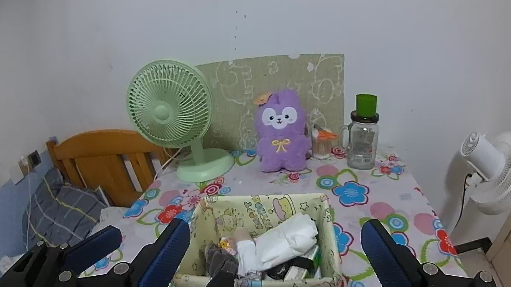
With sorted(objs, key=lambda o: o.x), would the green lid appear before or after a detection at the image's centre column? after
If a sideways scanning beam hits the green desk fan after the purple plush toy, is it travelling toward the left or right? left
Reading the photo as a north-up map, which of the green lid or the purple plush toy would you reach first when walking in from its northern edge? the green lid
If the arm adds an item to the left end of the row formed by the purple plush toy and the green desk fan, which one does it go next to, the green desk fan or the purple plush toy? the green desk fan
